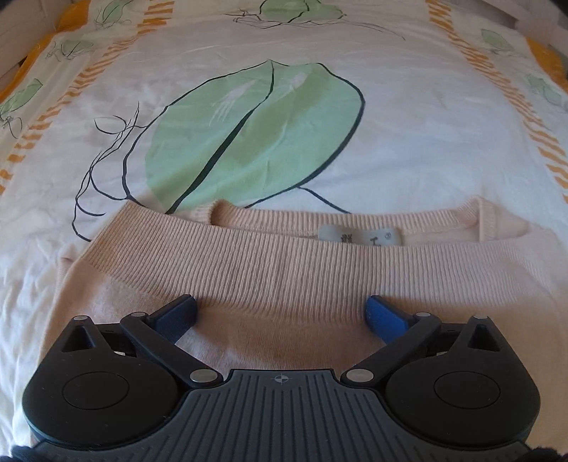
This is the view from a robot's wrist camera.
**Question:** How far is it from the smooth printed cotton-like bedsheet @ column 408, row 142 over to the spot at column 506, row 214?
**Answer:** About 0.094 m, straight-line.

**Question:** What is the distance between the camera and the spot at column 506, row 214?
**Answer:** Around 0.131 m.

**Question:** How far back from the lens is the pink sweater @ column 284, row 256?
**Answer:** Around 0.139 m.

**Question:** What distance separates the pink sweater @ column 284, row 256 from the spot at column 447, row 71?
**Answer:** roughly 0.374 m

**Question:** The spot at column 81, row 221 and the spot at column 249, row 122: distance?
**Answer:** About 0.164 m apart.

